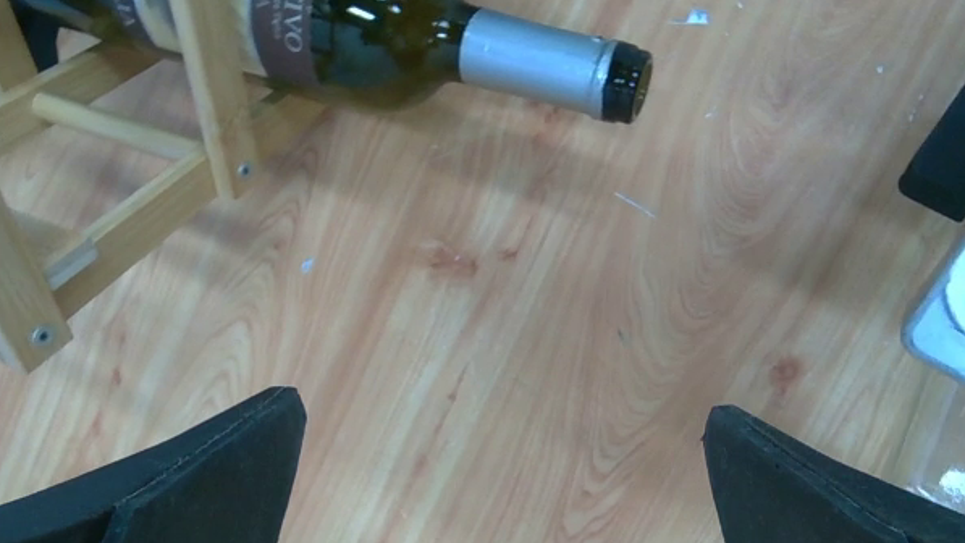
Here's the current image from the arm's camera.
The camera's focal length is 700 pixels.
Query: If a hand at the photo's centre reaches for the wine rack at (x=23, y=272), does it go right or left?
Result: Left
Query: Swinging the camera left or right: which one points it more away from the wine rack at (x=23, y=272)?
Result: Right
